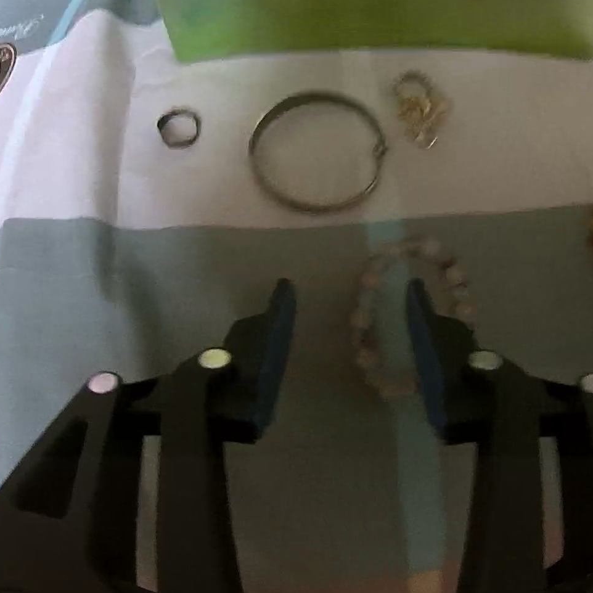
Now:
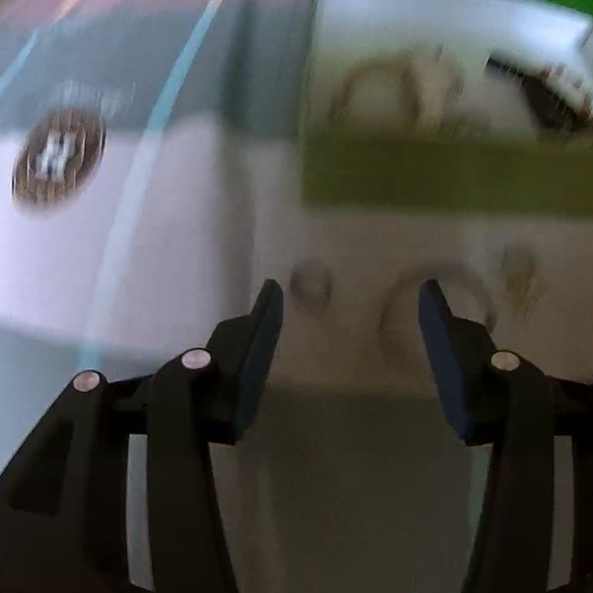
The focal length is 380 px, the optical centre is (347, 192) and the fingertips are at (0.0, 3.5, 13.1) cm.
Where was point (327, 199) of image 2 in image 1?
[199, 55]
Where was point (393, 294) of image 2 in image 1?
[265, 125]
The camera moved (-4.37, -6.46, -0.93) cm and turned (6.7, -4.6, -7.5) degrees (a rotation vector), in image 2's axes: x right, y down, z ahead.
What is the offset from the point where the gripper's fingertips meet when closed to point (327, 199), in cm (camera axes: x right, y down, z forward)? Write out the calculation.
Same point in image 1: (199, 55)
Lens distortion: too large to triangulate
Estimated depth ≈ 19.4 cm
Right of the camera = (x - centre x) · depth / focal length = (327 - 347) · 19.4 / 380 = -1.0 cm
Down from the camera = (y - centre y) · depth / focal length = (199 - 192) · 19.4 / 380 = 0.4 cm
From the fingertips = (right, down, depth) - fingertips = (-1.0, 0.4, 19.4) - (0.0, 3.5, 13.1) = (-1.0, -3.1, 6.3) cm
Between the fingers? no
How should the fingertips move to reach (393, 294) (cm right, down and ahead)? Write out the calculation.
Same point in image 1: (265, 125)
Lens distortion: small
With the camera's turn undone = (265, 125) rotated by (-6.7, 4.6, 7.5) degrees = (304, 163)
Disparity in y = 163 - 294 = -131 px
Pixels from centre = 163 - 192 = -29 px
Depth = (focal length · move down - pixels from centre · move ahead) / disparity = (380 · (-6.46) - (-29) · (-0.93)) / (-131) = (-2454.8 - 26.97) / (-131) = -2481.77 / (-131) = 18.9 cm
Right of the camera ≈ 2.3 cm
Down from the camera ≈ 5.3 cm
From the fingertips = (right, down, depth) - fingertips = (2.3, 5.3, 18.9) - (0.0, 3.5, 13.1) = (2.3, 1.8, 5.8) cm
Between the fingers? no
